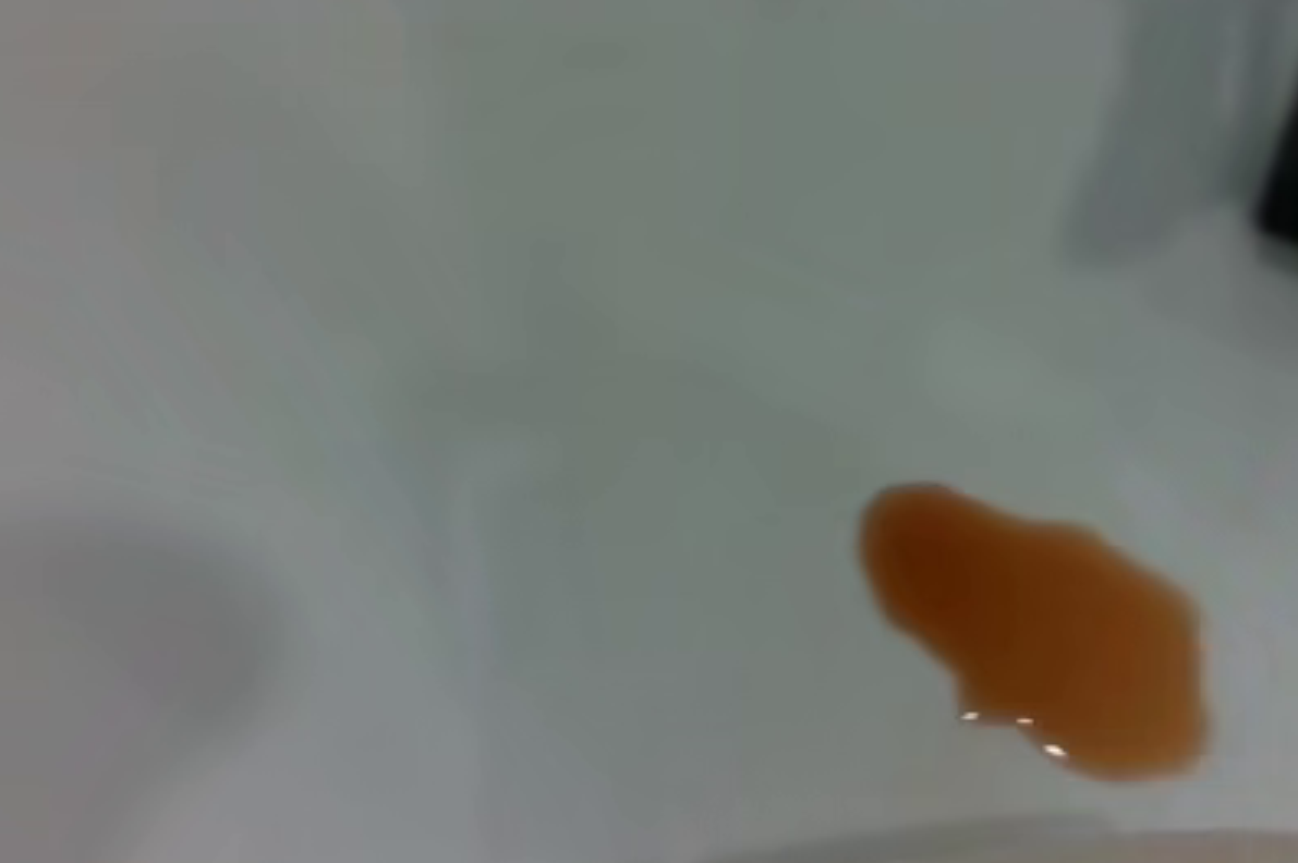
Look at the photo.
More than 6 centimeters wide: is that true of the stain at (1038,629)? no
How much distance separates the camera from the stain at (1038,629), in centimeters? Looks like 28.1 centimeters.
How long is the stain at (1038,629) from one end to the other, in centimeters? I'd say 5.5 centimeters.
